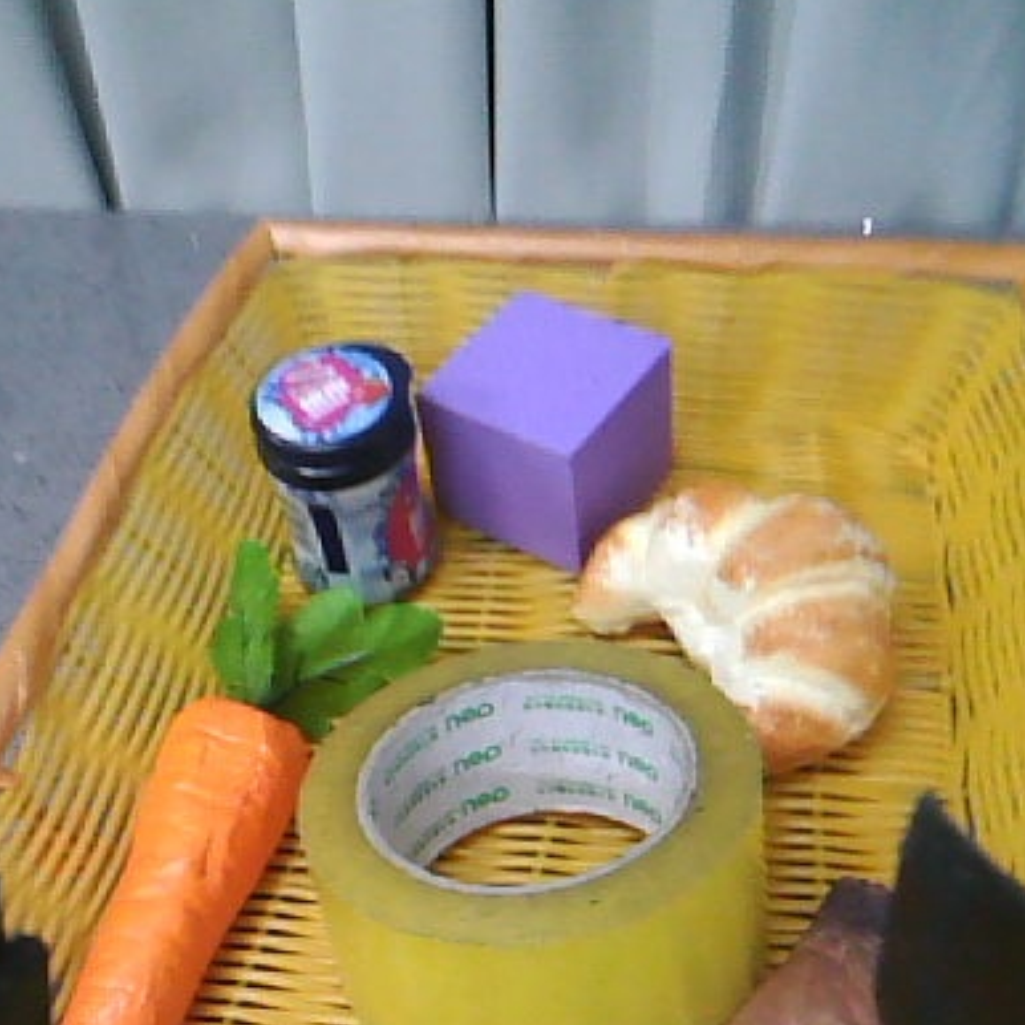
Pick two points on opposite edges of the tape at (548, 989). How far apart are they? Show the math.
Actual span ≈ 10.1 cm
Opposite edges: (315, 875), (761, 865)
Apparent span = √((761 - 315)² + (875 - 865)²) = 446 px
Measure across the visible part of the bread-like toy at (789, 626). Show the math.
Actual span ≈ 9.2 cm
Opposite edges: (643, 511), (883, 701)
Apparent span = √((883 - 643)² + (701 - 511)²) = 306 px
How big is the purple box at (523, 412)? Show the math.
Actual span ≈ 8.5 cm
Opposite edges: (435, 373), (664, 474)
Apparent span = √((664 - 435)² + (474 - 373)²) = 250 px
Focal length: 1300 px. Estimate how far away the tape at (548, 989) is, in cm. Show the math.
Distance from the camera = focal length × actual span / apparent span = 1300 × 10.1 / 446 = 29.4 cm
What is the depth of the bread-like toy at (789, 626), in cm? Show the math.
Distance from the camera = focal length × actual span / apparent span = 1300 × 9.2 / 306 = 39.1 cm
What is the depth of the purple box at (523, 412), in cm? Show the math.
Distance from the camera = focal length × actual span / apparent span = 1300 × 8.5 / 250 = 44.2 cm
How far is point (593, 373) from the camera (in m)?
0.417
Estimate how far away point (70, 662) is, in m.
0.371
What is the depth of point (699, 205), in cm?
60.5
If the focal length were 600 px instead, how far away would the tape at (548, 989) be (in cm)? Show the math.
Distance from the camera = focal length × actual span / apparent span = 600 × 10.1 / 446 = 13.6 cm
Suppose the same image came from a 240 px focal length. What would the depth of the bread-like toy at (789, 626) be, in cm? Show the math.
Distance from the camera = focal length × actual span / apparent span = 240 × 9.2 / 306 = 7.2 cm
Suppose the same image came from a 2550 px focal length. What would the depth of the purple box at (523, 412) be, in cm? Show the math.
Distance from the camera = focal length × actual span / apparent span = 2550 × 8.5 / 250 = 86.7 cm
